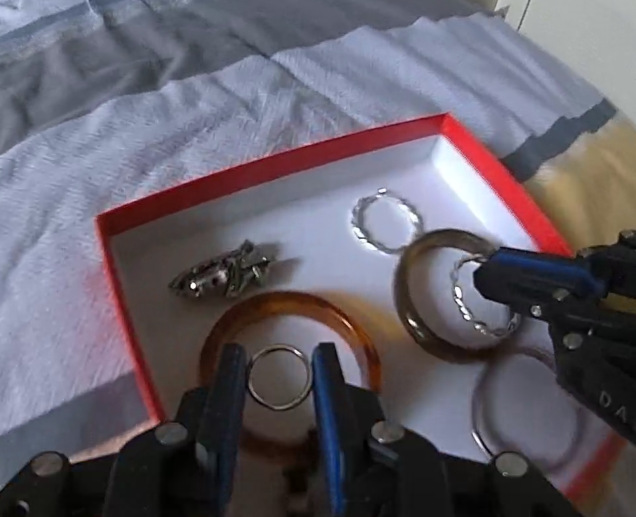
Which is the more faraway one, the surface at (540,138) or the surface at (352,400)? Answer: The surface at (540,138)
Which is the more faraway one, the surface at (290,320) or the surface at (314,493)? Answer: The surface at (290,320)
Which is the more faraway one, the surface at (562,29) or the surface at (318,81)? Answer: The surface at (562,29)
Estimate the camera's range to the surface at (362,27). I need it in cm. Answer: Approximately 34.1 cm
